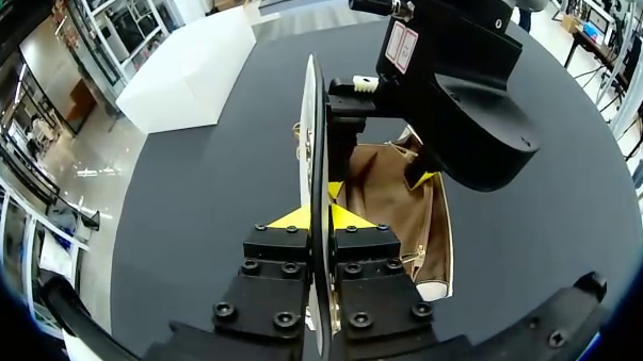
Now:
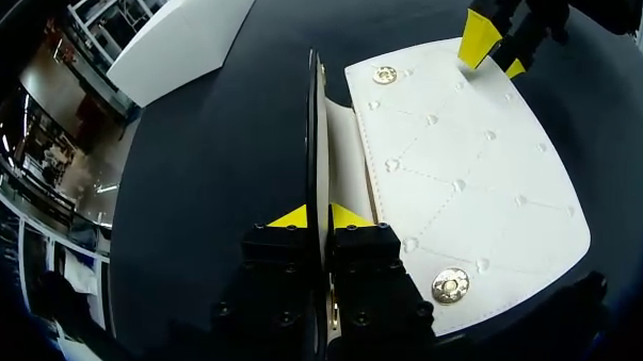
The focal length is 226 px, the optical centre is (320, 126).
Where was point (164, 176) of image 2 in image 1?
[167, 209]
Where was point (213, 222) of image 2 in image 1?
[206, 252]
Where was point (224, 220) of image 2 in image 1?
[213, 252]
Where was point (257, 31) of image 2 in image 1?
[248, 94]
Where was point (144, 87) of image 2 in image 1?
[148, 122]
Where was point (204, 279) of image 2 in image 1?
[196, 288]
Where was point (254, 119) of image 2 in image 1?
[238, 184]
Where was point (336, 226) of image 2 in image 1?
on the gripper
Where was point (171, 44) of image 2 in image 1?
[176, 99]
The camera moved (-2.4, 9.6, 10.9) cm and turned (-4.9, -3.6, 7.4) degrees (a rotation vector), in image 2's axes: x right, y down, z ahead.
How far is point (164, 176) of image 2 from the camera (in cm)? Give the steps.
Same point in image 1: (167, 209)
Lens distortion: too large to triangulate
Depth: about 28.3 cm
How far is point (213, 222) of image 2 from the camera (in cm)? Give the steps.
Same point in image 1: (206, 252)
Lens distortion: too large to triangulate
Depth: about 21.3 cm
